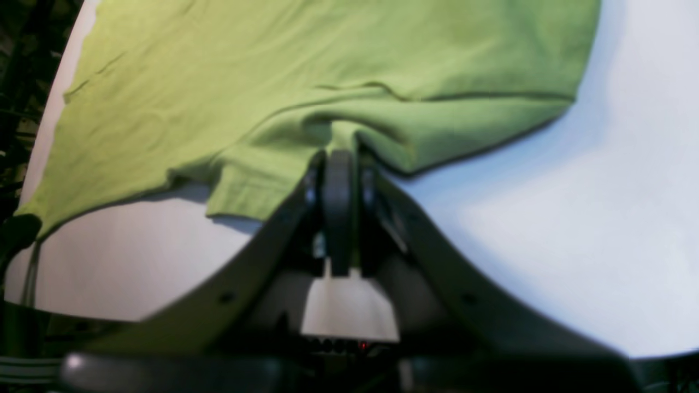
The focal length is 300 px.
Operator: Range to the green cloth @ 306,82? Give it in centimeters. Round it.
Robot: That's 18 cm.
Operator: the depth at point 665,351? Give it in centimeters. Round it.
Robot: Somewhere near 8 cm.
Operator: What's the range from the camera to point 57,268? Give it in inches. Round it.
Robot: About 12 in from the camera.
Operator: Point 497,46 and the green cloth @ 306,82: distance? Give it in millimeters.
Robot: approx 105 mm
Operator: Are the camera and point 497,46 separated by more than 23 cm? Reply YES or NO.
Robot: NO
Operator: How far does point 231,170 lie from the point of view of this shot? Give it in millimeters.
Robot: The camera is 155 mm from point 231,170.
